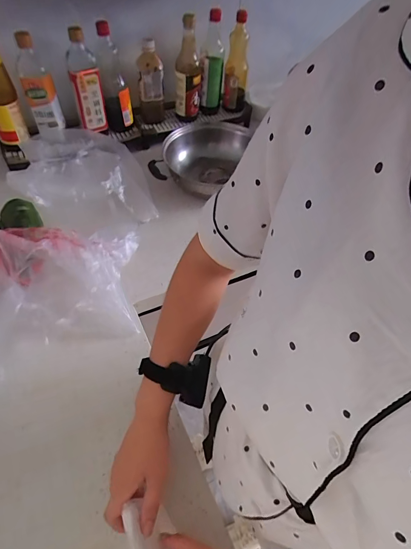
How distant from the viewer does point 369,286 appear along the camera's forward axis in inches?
7.47

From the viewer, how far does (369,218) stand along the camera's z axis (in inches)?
7.59

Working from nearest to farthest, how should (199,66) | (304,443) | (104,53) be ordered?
(304,443) < (104,53) < (199,66)

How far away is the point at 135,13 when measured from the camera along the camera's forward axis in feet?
2.306

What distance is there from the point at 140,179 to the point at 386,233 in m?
0.669

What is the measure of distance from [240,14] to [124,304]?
751mm

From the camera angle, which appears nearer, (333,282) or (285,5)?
(333,282)

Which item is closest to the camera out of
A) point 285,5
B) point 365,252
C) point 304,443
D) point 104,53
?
point 365,252

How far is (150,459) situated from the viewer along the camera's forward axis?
41.8cm

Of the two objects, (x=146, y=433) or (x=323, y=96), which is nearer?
(x=323, y=96)

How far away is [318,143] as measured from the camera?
8.42 inches

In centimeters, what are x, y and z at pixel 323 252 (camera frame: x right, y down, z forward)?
(7.4, -1.4, 21.1)

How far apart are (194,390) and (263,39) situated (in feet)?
3.224

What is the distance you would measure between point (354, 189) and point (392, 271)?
5.3 centimetres

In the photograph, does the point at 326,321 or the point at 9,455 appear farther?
the point at 9,455

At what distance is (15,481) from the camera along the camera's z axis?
475mm

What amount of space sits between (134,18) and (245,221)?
2.139 feet

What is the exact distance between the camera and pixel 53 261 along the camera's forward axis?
0.592 meters

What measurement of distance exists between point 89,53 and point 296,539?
89.4 centimetres

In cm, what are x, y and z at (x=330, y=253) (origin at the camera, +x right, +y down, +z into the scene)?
(7.7, -1.3, 20.7)

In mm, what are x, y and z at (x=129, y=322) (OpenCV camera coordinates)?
(-135, 86, 608)

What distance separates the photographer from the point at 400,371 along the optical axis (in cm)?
17.5

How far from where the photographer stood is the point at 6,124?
0.763 m
